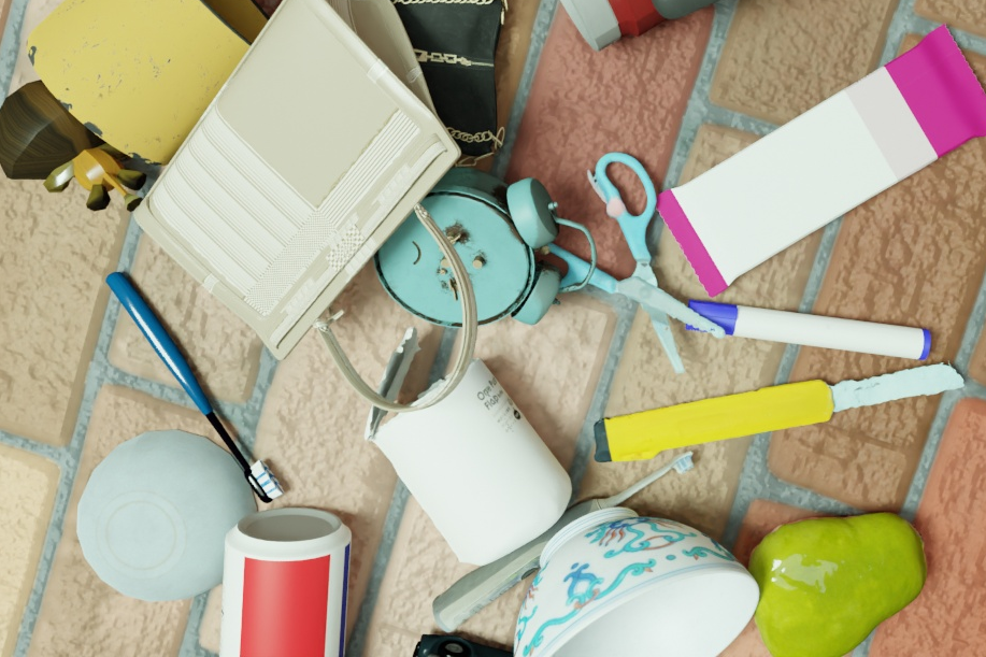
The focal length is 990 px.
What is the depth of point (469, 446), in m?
0.525
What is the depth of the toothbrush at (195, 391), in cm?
59.6
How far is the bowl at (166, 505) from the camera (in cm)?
59.1
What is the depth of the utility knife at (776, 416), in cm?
58.9
